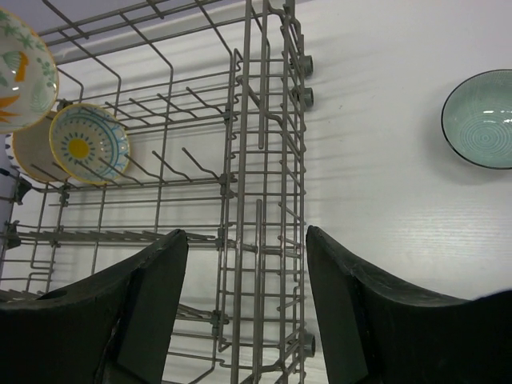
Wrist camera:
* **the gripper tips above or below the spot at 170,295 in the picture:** above
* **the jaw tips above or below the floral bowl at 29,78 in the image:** below
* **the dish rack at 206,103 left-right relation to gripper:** left
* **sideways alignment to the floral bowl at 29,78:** left by 241 mm
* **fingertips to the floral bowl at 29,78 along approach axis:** 234 mm
